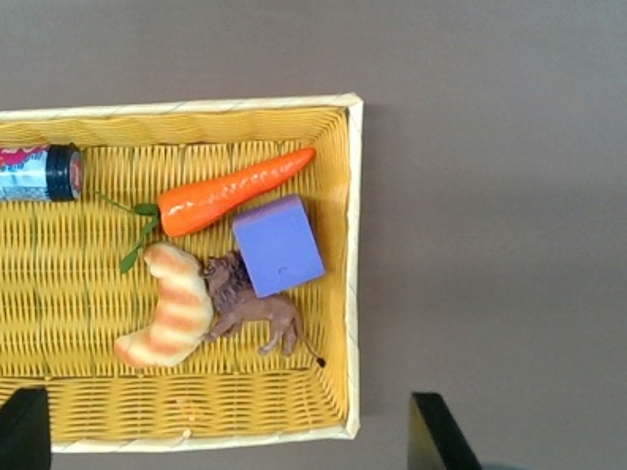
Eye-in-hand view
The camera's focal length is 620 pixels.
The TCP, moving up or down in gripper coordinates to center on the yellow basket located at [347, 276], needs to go 2.1 inches down.
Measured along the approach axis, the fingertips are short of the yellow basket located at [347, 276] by 12.9 inches.
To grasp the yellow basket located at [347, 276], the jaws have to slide right.
